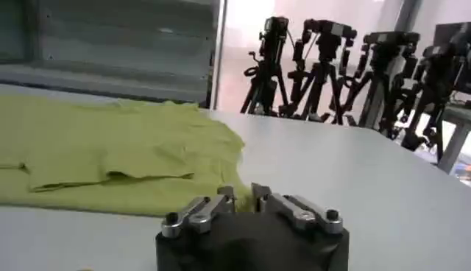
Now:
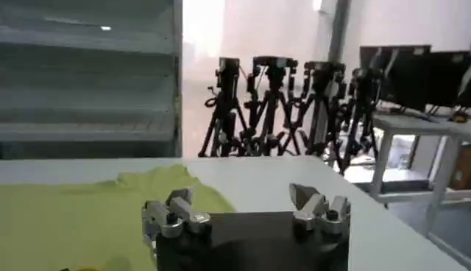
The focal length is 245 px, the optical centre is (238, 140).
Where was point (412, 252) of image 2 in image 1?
out of view
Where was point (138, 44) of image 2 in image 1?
out of view
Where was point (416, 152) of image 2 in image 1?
out of view
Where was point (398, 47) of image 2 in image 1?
out of view
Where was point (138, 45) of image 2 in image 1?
out of view
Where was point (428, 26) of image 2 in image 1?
out of view
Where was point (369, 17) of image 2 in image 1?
out of view
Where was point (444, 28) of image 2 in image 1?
out of view
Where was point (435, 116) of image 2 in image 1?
out of view
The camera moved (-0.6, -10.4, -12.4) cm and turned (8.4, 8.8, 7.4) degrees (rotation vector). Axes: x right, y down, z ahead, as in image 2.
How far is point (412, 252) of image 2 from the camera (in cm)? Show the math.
In image 1: out of view, so can't triangulate
Depth ≈ 36.8 cm
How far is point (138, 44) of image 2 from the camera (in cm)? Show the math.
In image 1: out of view, so can't triangulate
Depth ≈ 96.0 cm
